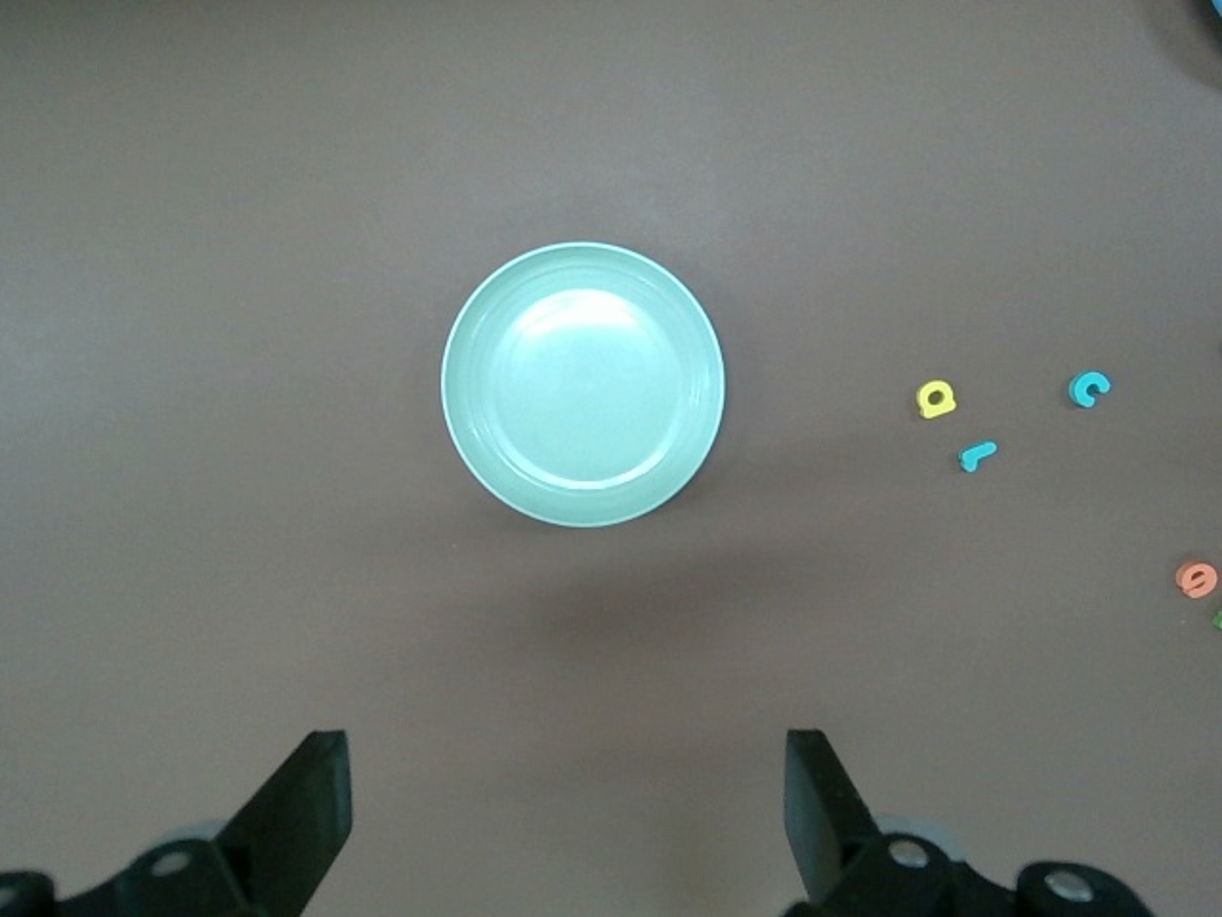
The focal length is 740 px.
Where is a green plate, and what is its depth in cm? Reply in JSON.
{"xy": [583, 373], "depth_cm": 53.4}
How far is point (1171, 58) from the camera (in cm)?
49.2
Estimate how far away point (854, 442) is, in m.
0.543
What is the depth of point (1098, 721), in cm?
57.5
